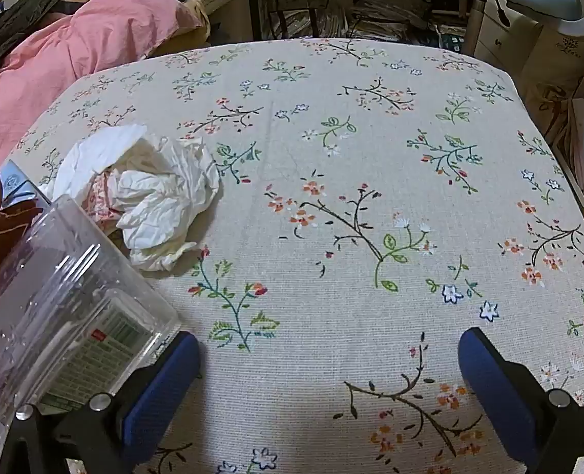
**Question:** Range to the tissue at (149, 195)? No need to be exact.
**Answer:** 5 inches

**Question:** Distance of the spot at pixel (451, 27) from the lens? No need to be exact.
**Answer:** 40 inches

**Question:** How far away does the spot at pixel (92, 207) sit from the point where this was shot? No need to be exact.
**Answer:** 5 inches

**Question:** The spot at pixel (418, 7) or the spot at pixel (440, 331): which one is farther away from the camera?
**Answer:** the spot at pixel (418, 7)

